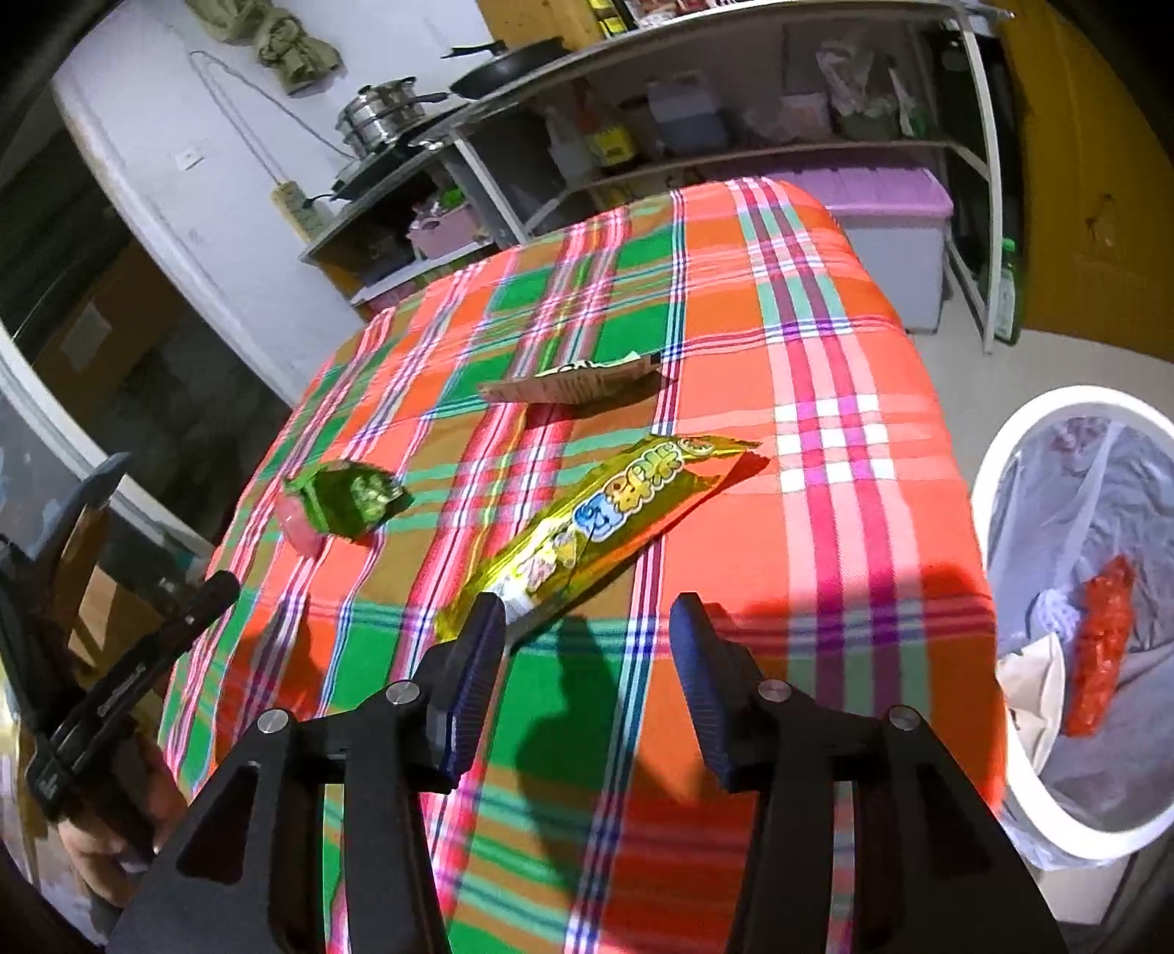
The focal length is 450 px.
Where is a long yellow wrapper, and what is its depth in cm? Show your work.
Location: (650, 485)
Endpoints: (563, 497), (616, 566)
Apparent size = sqrt((616 - 563)^2 + (566 - 497)^2) = 87 px
Real size: about 2.9 cm
Distance from the camera = focal length * real size / apparent size = 450 * 2.9 / 87 = 15.0 cm
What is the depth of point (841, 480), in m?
0.134
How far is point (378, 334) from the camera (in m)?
0.475
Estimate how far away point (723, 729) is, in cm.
6.8
